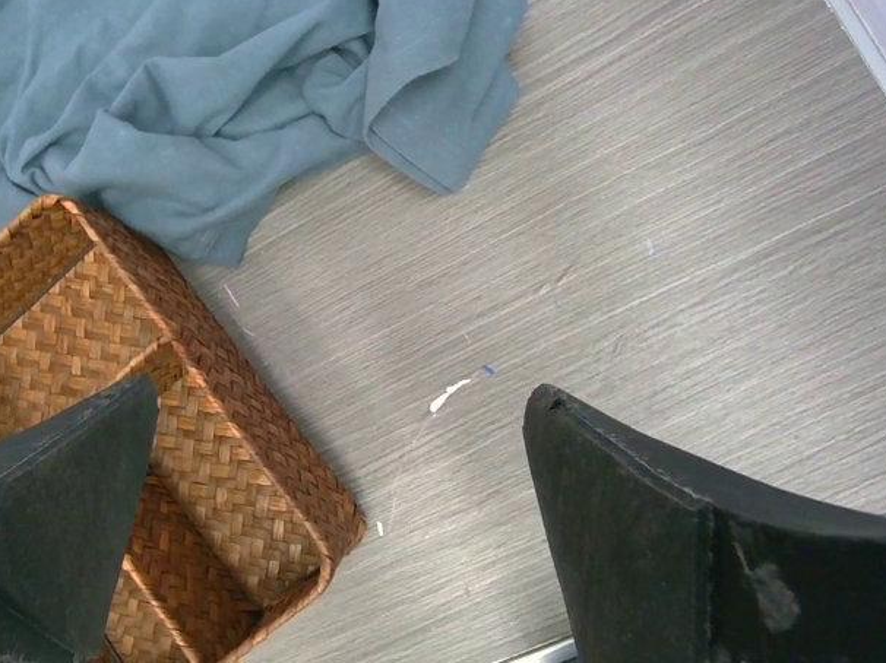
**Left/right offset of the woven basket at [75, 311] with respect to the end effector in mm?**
left by 181 millimeters

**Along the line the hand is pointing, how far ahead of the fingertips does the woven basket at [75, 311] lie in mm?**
196 millimeters

